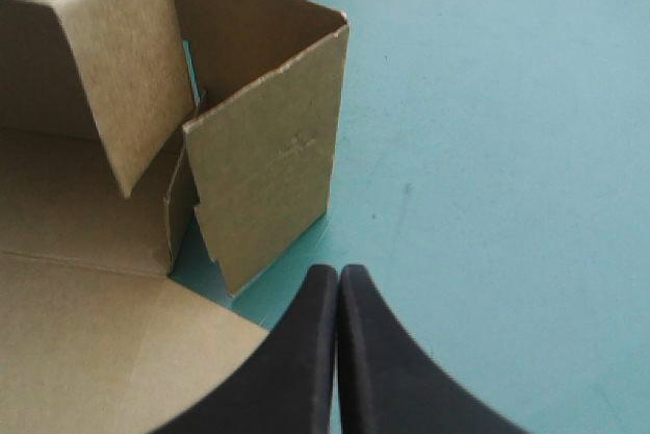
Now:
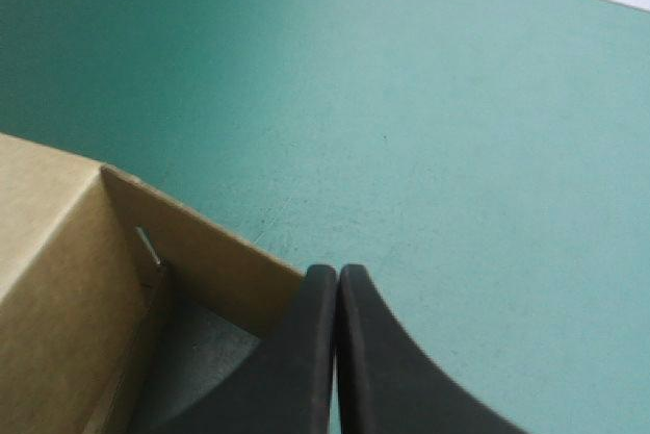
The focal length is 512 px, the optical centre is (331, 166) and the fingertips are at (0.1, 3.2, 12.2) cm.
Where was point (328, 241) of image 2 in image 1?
[343, 130]
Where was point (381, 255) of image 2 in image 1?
[388, 137]
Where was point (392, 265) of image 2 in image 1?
[398, 145]
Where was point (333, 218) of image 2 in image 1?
[347, 113]
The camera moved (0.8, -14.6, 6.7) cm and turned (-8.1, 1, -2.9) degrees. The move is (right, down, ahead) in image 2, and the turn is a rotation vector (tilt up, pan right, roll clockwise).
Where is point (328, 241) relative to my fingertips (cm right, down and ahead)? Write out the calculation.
Match in image 1: (343, 130)
Lens distortion: small
Without the rotation = (343, 130) rotated by (8.1, -1, 2.9) degrees = (338, 57)
Parallax in y = 57 - 241 = -184 px
Pixels from centre = 57 - 166 = -109 px
Depth = (focal length · move down - pixels from centre · move ahead) / parallax = (512 · (-14.6) - (-109) · 6.7) / (-184) = (-7475.2 - (-730.3)) / (-184) = -6744.9 / (-184) = 36.7 cm
Right of the camera = (x - centre x) · depth / focal length = (328 - 331) · 36.7 / 512 = -0.2 cm
Down from the camera = (y - centre y) · depth / focal length = (241 - 166) · 36.7 / 512 = 5.4 cm
From the fingertips = (right, down, depth) - fingertips = (-0.2, 5.4, 36.7) - (0.1, 3.2, 12.2) = (-0.3, 2.2, 24.5) cm
Would the fingertips close on that exact spot? no
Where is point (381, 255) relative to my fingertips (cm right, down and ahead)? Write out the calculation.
Match in image 1: (388, 137)
Lens distortion: small
Without the rotation = (388, 137) rotated by (8.1, -1, 2.9) degrees = (383, 66)
Parallax in y = 66 - 255 = -189 px
Pixels from centre = 66 - 166 = -100 px
Depth = (focal length · move down - pixels from centre · move ahead) / parallax = (512 · (-14.6) - (-100) · 6.7) / (-189) = (-7475.2 - (-670)) / (-189) = -6805.2 / (-189) = 36.0 cm
Right of the camera = (x - centre x) · depth / focal length = (381 - 331) · 36.0 / 512 = 3.5 cm
Down from the camera = (y - centre y) · depth / focal length = (255 - 166) · 36.0 / 512 = 6.3 cm
From the fingertips = (right, down, depth) - fingertips = (3.5, 6.3, 36.0) - (0.1, 3.2, 12.2) = (3.4, 3.1, 23.8) cm
Would the fingertips close on that exact spot? no
